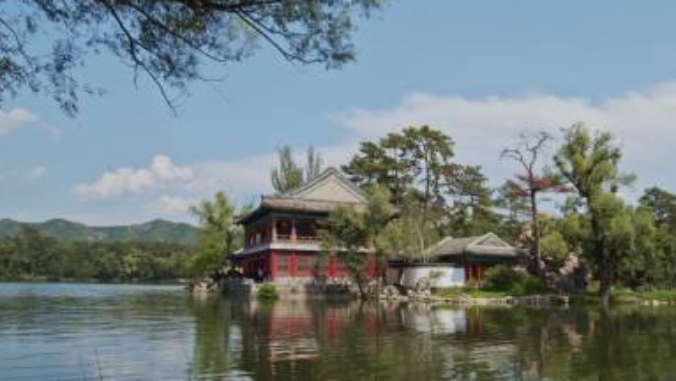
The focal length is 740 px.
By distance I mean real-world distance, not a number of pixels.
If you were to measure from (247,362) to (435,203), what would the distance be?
39.7 metres

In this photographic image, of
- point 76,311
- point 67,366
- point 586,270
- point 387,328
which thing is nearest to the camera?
point 67,366

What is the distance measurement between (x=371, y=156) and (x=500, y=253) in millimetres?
16763

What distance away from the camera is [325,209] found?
1719 inches

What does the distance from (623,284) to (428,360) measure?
28998 mm

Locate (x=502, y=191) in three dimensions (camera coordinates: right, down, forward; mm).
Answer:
(11542, 95, 51369)

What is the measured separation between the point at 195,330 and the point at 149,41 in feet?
47.8

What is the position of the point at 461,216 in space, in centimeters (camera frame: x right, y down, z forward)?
(888, 185, 5284)

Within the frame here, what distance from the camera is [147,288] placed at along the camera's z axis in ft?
214

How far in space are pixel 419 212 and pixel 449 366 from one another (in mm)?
26636

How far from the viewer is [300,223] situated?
43634 millimetres

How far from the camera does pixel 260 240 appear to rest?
153 ft

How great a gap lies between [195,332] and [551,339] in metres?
9.03

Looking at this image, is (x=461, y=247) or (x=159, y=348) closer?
(x=159, y=348)

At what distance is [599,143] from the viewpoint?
3218 cm

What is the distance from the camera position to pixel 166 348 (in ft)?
53.6

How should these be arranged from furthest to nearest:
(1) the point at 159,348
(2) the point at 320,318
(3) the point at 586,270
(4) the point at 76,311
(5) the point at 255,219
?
(5) the point at 255,219 > (3) the point at 586,270 > (4) the point at 76,311 > (2) the point at 320,318 > (1) the point at 159,348

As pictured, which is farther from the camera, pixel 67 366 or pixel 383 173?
pixel 383 173

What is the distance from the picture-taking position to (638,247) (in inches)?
1302

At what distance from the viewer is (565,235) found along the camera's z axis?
34329 millimetres

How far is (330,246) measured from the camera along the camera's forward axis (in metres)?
36.5

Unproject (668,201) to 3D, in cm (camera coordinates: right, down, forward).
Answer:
(2000, 77, 4312)
